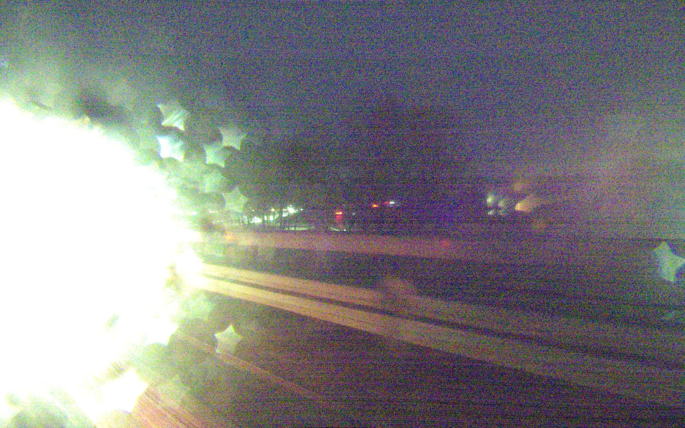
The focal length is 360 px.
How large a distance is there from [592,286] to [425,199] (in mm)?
22486

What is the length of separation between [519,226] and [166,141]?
34298 mm

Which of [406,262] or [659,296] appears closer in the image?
[659,296]

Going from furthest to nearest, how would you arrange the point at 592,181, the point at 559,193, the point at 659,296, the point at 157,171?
the point at 592,181, the point at 559,193, the point at 157,171, the point at 659,296

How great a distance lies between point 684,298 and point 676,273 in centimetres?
14

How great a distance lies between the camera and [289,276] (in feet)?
90.7

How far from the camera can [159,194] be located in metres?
30.0

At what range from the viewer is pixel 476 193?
80.8ft

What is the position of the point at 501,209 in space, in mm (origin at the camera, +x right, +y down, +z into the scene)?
(17507, -373, 38042)

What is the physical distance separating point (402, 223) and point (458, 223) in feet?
13.0

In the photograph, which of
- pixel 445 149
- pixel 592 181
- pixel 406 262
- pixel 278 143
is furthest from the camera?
pixel 278 143

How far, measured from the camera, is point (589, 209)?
138ft

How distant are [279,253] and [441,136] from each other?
76.1ft

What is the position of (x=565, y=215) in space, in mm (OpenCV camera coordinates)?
(22054, 253, 34421)

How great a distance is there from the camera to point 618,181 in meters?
39.8

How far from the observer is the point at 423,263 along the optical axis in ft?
9.64

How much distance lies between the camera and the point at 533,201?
3572cm

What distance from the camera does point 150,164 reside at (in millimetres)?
30036

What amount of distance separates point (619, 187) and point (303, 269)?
3770 centimetres

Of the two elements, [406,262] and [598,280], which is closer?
[598,280]

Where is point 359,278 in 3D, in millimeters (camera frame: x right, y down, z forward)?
(1790, 5070, 28186)

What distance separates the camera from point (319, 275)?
2841cm

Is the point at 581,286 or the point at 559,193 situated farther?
the point at 559,193
